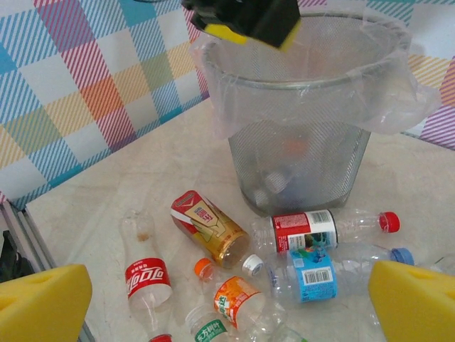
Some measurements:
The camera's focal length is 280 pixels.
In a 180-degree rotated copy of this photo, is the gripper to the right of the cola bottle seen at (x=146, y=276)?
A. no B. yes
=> A. no
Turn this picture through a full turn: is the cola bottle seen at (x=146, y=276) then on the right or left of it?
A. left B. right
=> A. left
